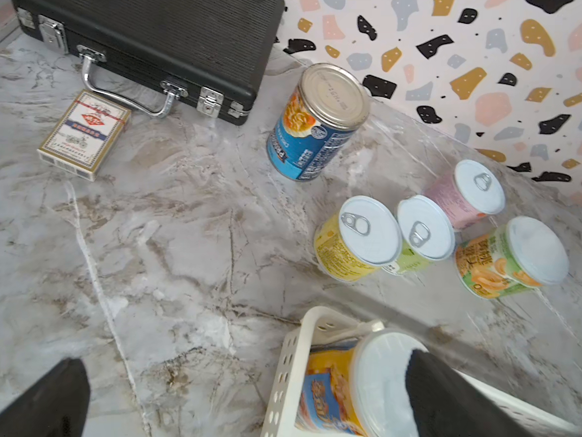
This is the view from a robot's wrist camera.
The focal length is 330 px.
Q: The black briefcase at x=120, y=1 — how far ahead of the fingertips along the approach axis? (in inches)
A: 15.3 in or so.
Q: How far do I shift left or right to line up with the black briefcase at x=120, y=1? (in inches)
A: It's 6.0 in to the left.
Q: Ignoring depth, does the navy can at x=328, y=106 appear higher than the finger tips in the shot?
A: Yes.
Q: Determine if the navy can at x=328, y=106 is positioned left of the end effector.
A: no
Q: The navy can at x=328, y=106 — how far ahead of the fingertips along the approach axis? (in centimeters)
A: Around 28.7 cm forward.
